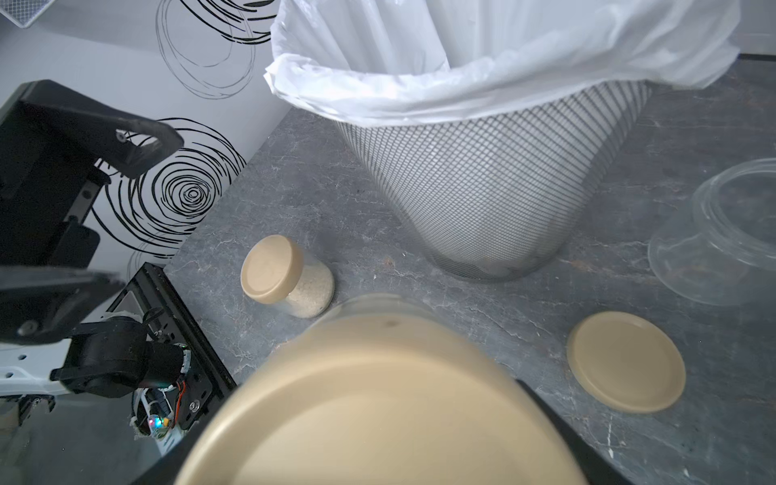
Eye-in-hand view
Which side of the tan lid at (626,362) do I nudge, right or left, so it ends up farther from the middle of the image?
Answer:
left
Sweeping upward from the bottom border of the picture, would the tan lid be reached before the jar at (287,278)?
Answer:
yes
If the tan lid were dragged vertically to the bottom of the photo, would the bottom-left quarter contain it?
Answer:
no
